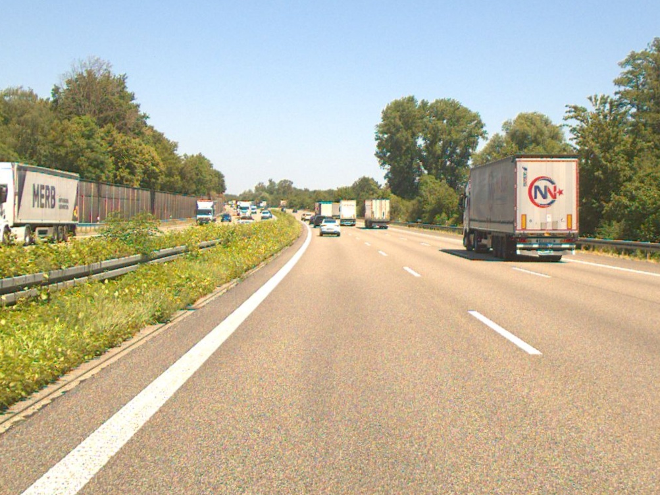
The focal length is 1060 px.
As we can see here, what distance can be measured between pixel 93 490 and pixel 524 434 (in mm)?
3214

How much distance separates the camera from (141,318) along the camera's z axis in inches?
583

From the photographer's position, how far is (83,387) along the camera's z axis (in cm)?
1009

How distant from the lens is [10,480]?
21.1 feet

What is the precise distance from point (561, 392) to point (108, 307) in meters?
7.33

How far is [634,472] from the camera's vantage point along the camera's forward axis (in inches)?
262

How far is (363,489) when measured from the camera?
20.3 feet

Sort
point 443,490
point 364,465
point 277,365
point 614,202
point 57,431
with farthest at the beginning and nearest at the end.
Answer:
1. point 614,202
2. point 277,365
3. point 57,431
4. point 364,465
5. point 443,490

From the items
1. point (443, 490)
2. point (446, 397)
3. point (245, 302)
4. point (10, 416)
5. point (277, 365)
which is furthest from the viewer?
point (245, 302)

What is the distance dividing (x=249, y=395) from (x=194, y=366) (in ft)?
6.63

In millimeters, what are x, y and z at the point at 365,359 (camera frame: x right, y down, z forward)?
(404, 1215, 12101)

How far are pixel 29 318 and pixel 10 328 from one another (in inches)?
49.6

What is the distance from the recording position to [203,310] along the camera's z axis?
18854 millimetres

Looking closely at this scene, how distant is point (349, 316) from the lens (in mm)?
17438

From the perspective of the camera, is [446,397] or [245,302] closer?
[446,397]

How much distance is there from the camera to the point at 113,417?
840 centimetres

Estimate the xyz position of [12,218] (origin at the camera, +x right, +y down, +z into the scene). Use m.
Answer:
(-15.50, -1.35, 52.45)

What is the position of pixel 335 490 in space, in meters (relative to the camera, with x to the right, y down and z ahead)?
(0.03, 1.33, 6.15)

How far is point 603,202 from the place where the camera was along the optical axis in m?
63.2

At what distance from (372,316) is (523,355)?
523cm

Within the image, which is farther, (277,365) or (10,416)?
(277,365)

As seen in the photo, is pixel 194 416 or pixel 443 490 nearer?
pixel 443 490

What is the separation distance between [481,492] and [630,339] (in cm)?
860
